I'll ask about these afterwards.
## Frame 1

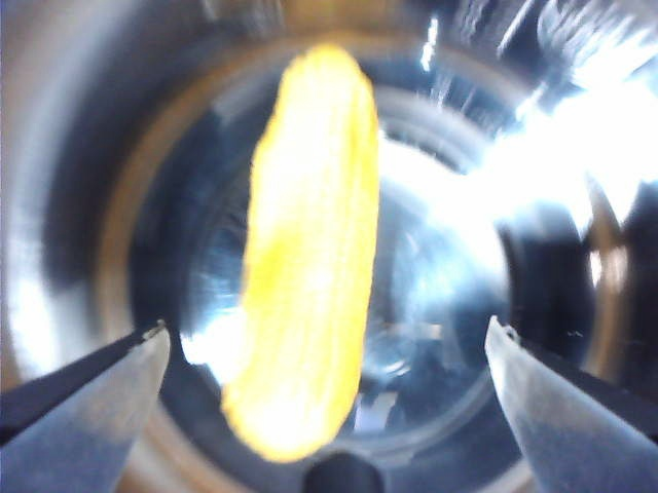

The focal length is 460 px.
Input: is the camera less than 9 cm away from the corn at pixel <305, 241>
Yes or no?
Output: No.
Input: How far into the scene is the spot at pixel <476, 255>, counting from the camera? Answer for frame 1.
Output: Approx. 22.5 cm.
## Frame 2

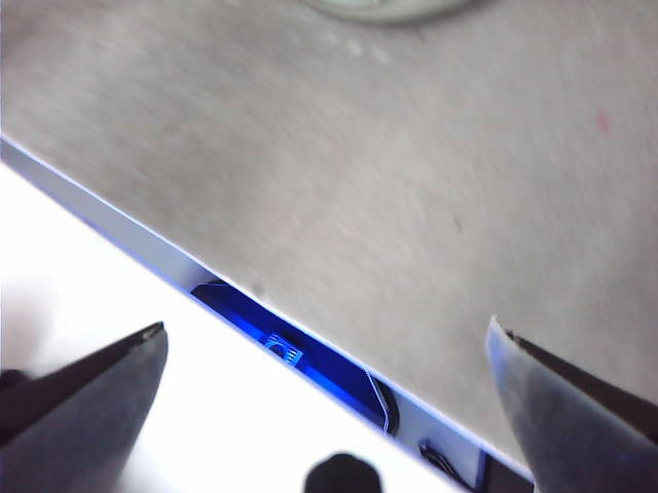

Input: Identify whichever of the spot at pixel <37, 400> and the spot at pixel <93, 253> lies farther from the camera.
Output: The spot at pixel <93, 253>.
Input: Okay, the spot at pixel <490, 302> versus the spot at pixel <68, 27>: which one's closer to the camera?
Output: The spot at pixel <490, 302>.
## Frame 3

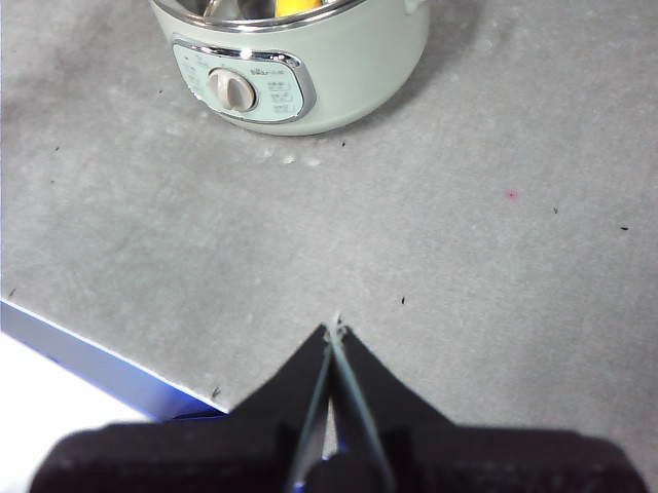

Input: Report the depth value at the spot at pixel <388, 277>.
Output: Approx. 37.8 cm.
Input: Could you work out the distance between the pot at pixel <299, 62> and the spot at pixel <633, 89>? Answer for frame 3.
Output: Approx. 30.8 cm.
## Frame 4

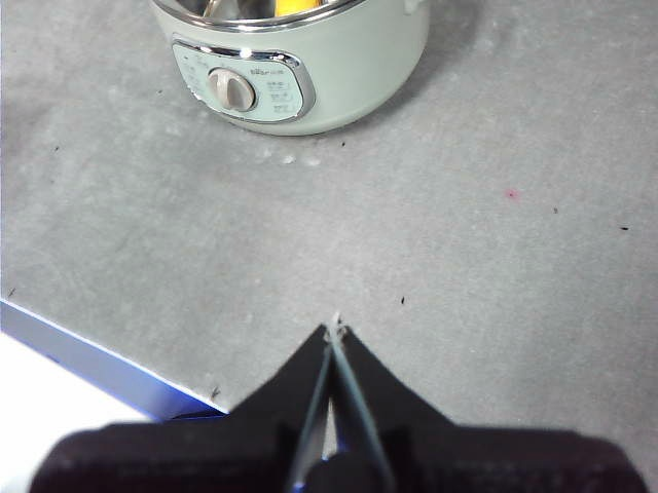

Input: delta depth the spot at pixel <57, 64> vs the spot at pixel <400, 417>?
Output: Approx. 45.1 cm.
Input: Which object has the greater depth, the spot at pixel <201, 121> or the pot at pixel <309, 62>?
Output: The spot at pixel <201, 121>.
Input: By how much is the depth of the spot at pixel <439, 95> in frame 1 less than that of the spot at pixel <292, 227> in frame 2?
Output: 14.1 cm.
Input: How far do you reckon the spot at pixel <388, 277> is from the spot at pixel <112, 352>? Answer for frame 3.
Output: Approx. 23.2 cm.
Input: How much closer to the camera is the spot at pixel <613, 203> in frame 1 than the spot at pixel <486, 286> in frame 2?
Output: 12.1 cm.
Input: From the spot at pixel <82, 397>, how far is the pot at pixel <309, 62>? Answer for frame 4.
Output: Approx. 31.6 cm.
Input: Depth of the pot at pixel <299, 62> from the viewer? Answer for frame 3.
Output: Approx. 34.8 cm.
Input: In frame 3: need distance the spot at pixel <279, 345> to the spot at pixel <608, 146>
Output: Approx. 32.7 cm.
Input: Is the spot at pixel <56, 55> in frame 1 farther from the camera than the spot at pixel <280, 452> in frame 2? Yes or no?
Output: No.
